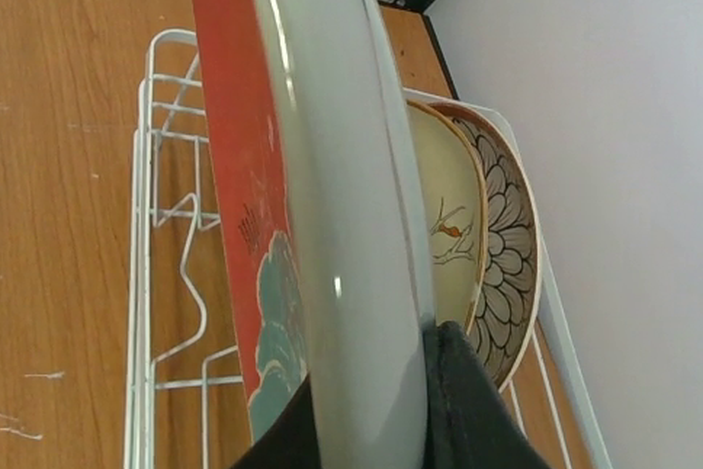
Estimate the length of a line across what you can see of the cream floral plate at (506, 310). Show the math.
True span ≈ 14.4 cm
Edge pixels: (475, 111), (517, 365)
Span in pixels = √((517 − 475)² + (365 − 111)²) = 257 px
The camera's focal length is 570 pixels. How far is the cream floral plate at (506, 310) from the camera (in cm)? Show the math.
Distance from the camera = focal length × true span / span in pixels = 570 × 14.4 / 257 = 31.9 cm
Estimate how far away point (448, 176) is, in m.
0.327
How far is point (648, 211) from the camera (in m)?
0.518
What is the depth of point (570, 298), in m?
0.578
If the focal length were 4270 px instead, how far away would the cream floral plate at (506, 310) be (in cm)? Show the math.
Distance from the camera = focal length × true span / span in pixels = 4270 × 14.4 / 257 = 239.3 cm
